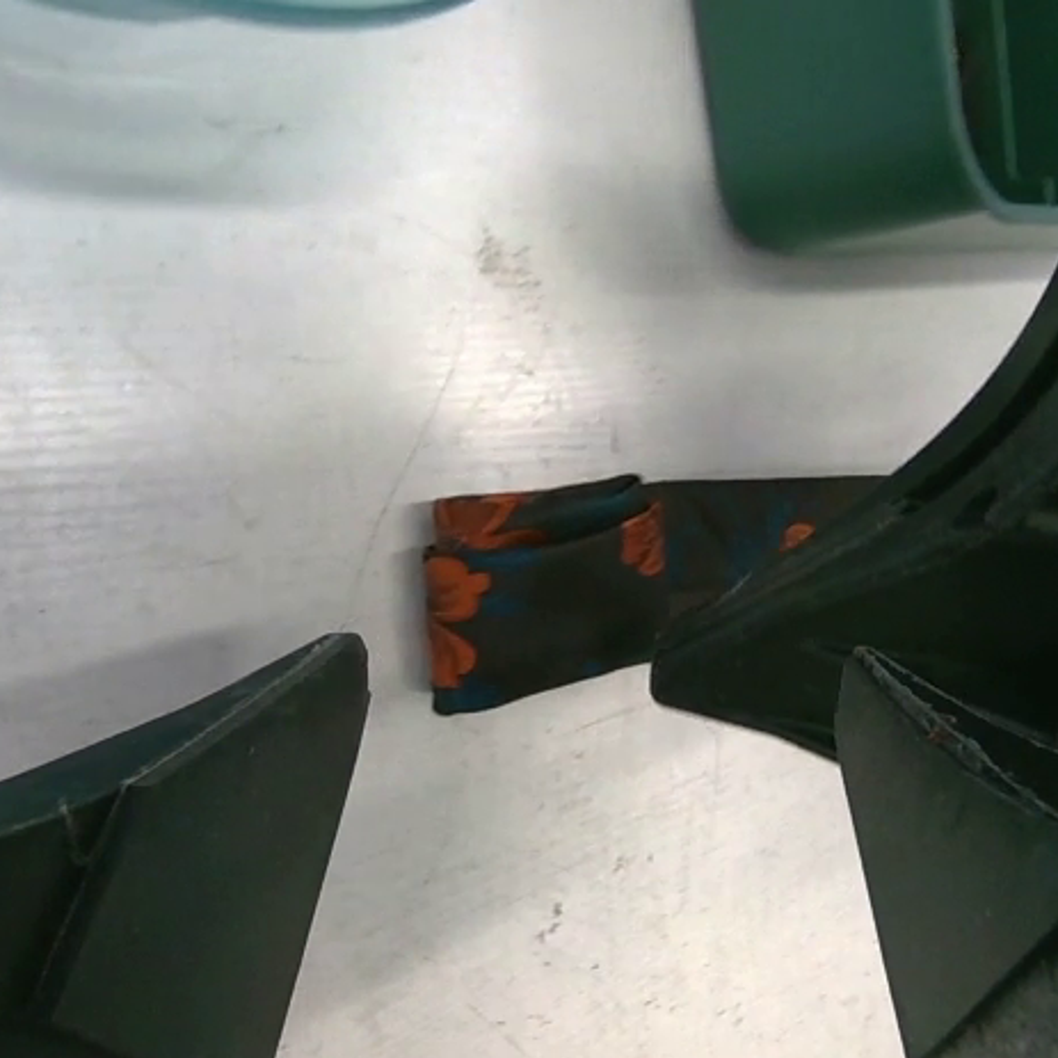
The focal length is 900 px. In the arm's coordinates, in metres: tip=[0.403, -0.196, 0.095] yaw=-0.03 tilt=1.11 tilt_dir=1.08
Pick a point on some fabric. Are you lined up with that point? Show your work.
Fabric: at (554, 588)
Spot straight below the gripper: (382, 640)
Error right in the picture ≈ 0.033 m
Error up in the picture ≈ 0.013 m
Picture right, in the arm's axes = (cos(yaw), sin(yaw)) = (cos(-0.03), sin(-0.03)) = (1.000, -0.030)
Picture up, in the arm's axes = (-sin(yaw), cos(yaw)) = (0.030, 1.000)
Move = error right × picture right + error up × picture up = 0.033 × (1.000, -0.030) + 0.013 × (0.030, 1.000) = (0.033, 0.012) m
Target = tip + move = (0.403, -0.196) + (0.033, 0.012) = (0.436, -0.184) m
Length of the move = √(0.033² + 0.012²) = 0.035 m
Lined up (within 0.02 m)? 0.035 ≥ 0.02, so no
